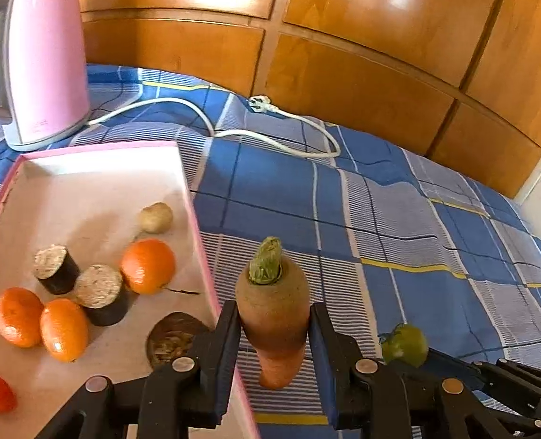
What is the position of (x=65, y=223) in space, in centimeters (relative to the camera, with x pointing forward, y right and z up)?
(21.3, -18.3, -0.2)

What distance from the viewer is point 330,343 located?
0.287 feet

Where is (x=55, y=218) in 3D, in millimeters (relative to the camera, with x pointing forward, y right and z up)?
(213, -198, 4)

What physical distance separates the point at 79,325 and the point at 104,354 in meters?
0.029

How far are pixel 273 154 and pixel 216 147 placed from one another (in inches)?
2.79

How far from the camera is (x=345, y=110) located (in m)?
0.504

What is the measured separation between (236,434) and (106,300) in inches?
4.42

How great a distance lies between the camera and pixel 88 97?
33.5 centimetres

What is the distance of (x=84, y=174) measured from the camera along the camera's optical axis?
26.2 cm

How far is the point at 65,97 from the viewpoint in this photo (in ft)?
0.922

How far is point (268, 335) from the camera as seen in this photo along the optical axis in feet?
0.333

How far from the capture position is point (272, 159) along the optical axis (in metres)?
0.349

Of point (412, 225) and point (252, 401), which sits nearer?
point (252, 401)

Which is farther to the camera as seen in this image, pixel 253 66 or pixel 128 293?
pixel 253 66

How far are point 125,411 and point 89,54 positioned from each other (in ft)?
1.909

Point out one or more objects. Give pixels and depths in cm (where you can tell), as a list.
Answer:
- orange carrot (273, 306): 9.9 cm
- small potato (156, 217): 22.3 cm
- dark round slice (174, 336): 15.2 cm
- pink electric kettle (35, 60)

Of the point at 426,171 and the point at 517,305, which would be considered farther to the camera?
the point at 426,171

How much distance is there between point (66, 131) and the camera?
0.303 meters
